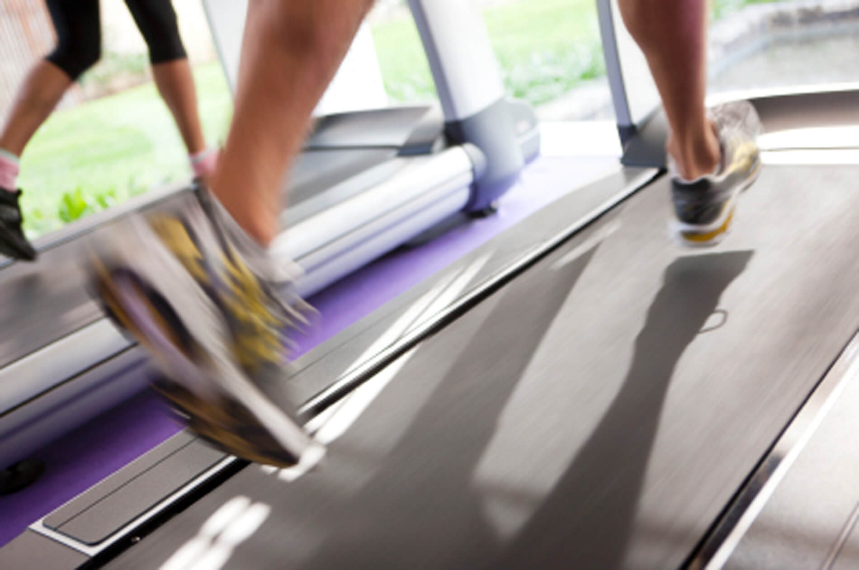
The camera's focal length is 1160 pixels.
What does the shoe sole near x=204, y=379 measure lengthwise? I make the shoe sole near x=204, y=379 about 26.6 cm.
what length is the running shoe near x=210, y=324 Around 26.4 cm long.
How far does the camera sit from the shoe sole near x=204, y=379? It's about 106.1 cm away.
